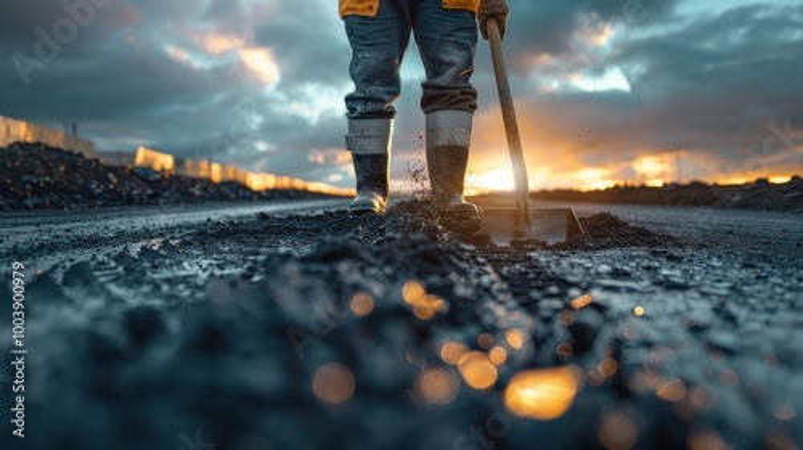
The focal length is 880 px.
Where along the depth axis is the wooden shovel handle at (511, 126), counting from the camera? I need it in meters. Answer in JSON. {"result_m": 3.08}
Give the depth of the shovel at (521, 209) relative to the camera. I need it in meters. Answer in JSON. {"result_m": 3.01}
how far is the metal shovel blade at (535, 230) from the wooden shovel handle at (511, 126) in real life
I need it in meters. Answer in JSON. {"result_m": 0.39}
I want to know how far the metal shovel blade at (535, 230) is from the camera. I need it in meters. Answer in JSON. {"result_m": 2.97}
